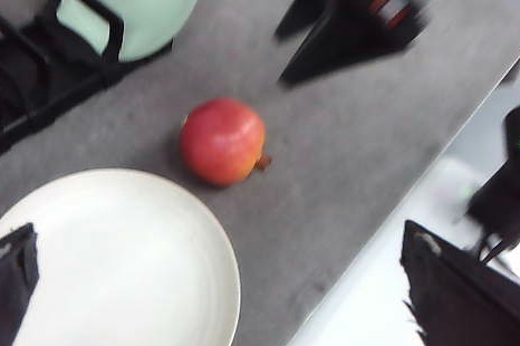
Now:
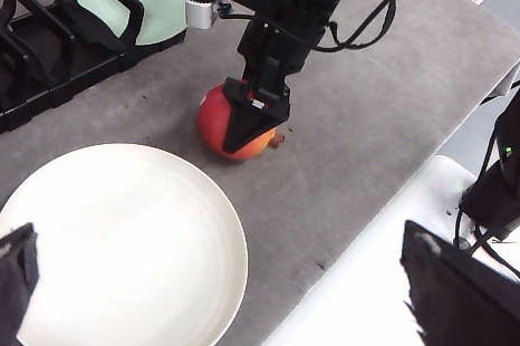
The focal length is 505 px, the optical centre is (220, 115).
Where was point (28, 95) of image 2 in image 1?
[5, 123]
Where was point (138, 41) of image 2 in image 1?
[121, 57]
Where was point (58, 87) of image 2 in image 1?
[37, 112]
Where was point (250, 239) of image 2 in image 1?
[243, 264]
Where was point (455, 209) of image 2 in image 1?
[463, 216]
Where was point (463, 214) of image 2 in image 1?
[472, 222]
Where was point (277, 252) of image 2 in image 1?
[273, 276]
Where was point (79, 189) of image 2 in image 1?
[61, 221]
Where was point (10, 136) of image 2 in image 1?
out of view
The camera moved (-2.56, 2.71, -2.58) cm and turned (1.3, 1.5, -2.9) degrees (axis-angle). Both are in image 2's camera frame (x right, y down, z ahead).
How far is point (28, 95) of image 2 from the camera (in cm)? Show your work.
Same point in image 1: (5, 123)
Lens distortion: small
With the camera's turn undone = (5, 123) rotated by (-1.3, -1.5, 2.9) degrees = (-11, 123)
Shift in x = -11 − 28 = -39 px
Pixels from centre = -11 − 220 = -231 px
Depth = (focal length × move right − pixels from centre × move ahead) / shift = (505 × (-2.56) − (-231) × (-2.58)) / (-39) = (-1292.8 − 595.98) / (-39) = -1888.78 / (-39) = 48.4 cm
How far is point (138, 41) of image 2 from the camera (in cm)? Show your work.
Same point in image 1: (121, 57)
Lens distortion: small
With the camera's turn undone = (121, 57) rotated by (-1.3, -1.5, 2.9) degrees = (110, 63)
Shift in x = 110 − 138 = -28 px
Pixels from centre = 110 − 220 = -110 px
Depth = (focal length × move right − pixels from centre × move ahead) / shift = (505 × (-2.56) − (-110) × (-2.58)) / (-28) = (-1292.8 − 283.8) / (-28) = -1576.6 / (-28) = 56.3 cm
